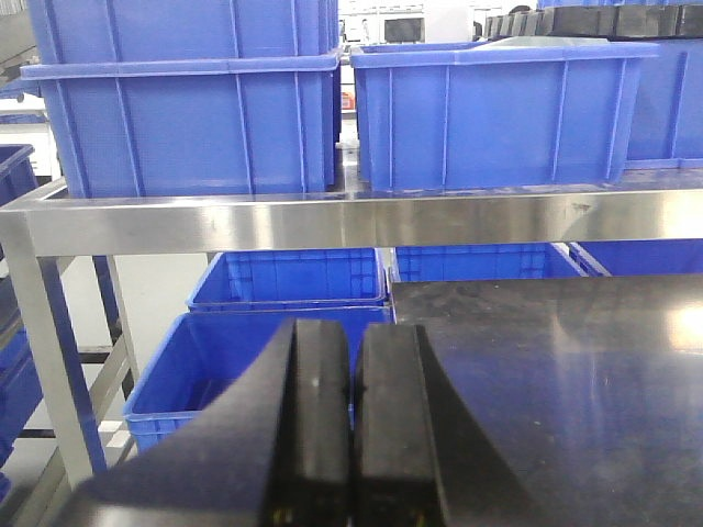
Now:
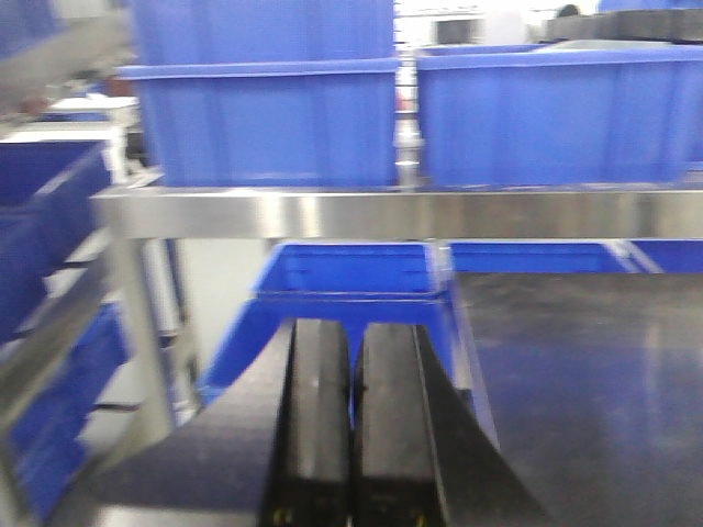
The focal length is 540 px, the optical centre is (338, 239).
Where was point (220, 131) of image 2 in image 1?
[138, 135]
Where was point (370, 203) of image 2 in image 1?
[306, 211]
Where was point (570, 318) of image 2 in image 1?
[516, 329]
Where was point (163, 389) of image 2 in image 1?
[83, 417]
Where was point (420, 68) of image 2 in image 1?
[355, 66]
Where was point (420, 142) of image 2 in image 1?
[358, 143]
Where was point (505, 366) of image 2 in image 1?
hidden
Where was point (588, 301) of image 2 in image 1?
[534, 309]
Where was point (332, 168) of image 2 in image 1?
[264, 174]
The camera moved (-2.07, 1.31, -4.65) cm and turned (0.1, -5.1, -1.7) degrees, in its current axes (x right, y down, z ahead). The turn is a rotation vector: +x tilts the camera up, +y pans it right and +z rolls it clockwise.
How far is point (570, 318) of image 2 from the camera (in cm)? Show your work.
In image 1: (516, 329)
Lens distortion: small
With the camera's turn undone = (516, 329) rotated by (-0.1, 5.1, 1.7) degrees = (568, 339)
Parallax in y = 339 - 318 = 21 px
Pixels from centre = 339 - 239 = 100 px
Depth = (focal length * move down - pixels from centre * move ahead) / parallax = (540 * 1.31 - 100 * (-4.65)) / 21 = (707.4 - (-465)) / 21 = 1172.4 / 21 = 55.8 cm
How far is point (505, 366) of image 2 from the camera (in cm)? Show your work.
In image 1: hidden, so can't triangulate
Depth by eye: about 49.4 cm
